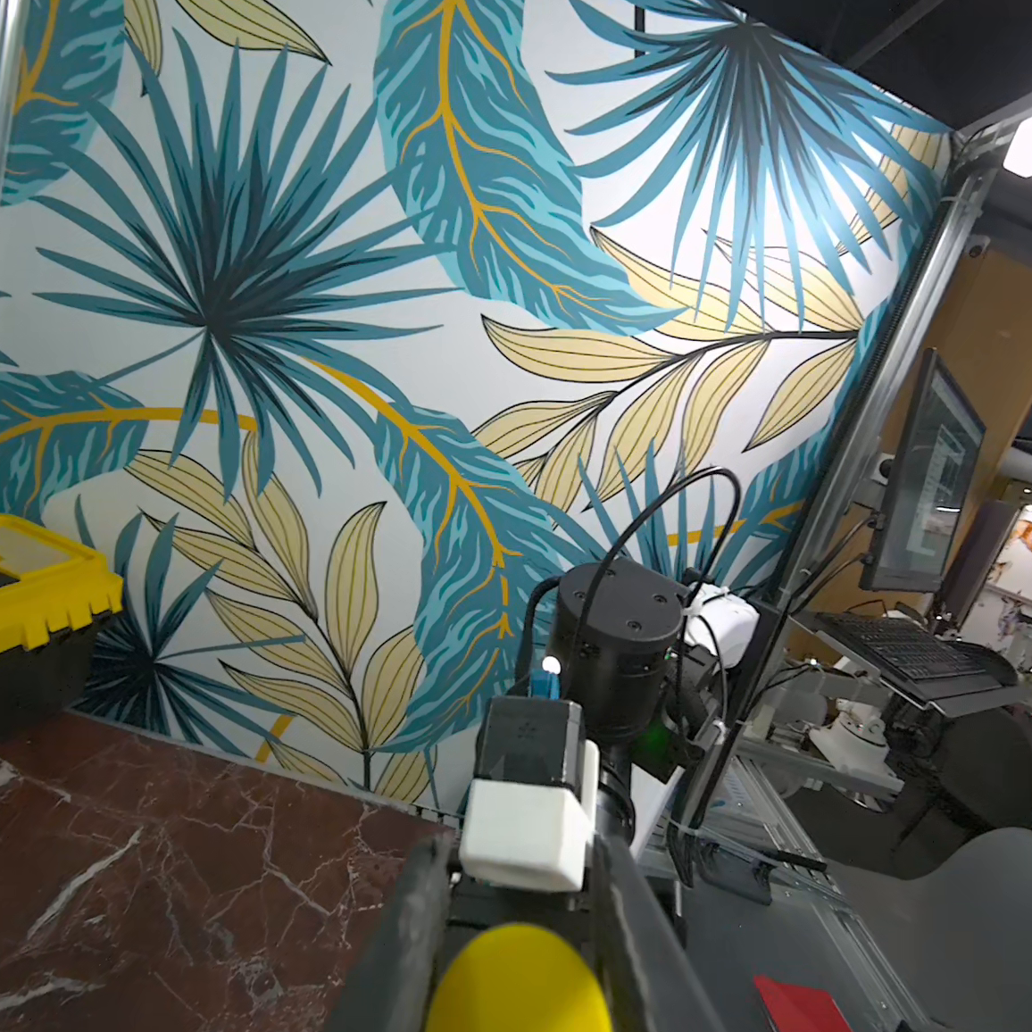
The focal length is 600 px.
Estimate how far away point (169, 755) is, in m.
0.71
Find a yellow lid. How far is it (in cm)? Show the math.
Pixel: (520, 1005)
Edges: (436, 991), (601, 991)
Size in pixels = 601 - 436 = 165 px
Real size: about 1.8 cm
Distance = focal length * real size / size in pixels = 600 * 1.8 / 165 = 6.5 cm
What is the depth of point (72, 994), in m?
0.46
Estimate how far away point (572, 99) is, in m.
0.65
